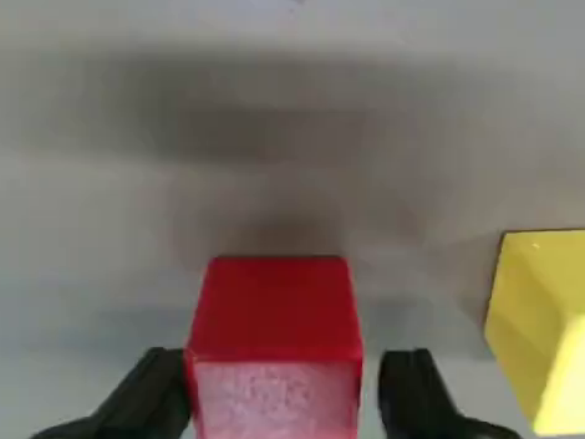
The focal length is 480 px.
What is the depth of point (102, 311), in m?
0.176
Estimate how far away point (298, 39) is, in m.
0.137
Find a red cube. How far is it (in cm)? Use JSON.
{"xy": [274, 353], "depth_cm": 12.4}
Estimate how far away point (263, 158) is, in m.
0.153
